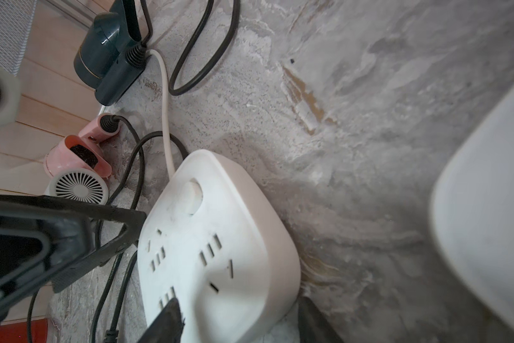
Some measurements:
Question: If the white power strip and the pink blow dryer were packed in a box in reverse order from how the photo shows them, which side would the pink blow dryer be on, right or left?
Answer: right

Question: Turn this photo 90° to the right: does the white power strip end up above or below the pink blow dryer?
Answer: below

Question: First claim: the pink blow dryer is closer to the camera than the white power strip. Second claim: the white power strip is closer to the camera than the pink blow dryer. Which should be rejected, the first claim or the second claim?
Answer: the first claim

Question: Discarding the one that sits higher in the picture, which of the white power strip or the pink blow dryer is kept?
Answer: the white power strip

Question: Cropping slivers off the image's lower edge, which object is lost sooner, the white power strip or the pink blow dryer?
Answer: the white power strip

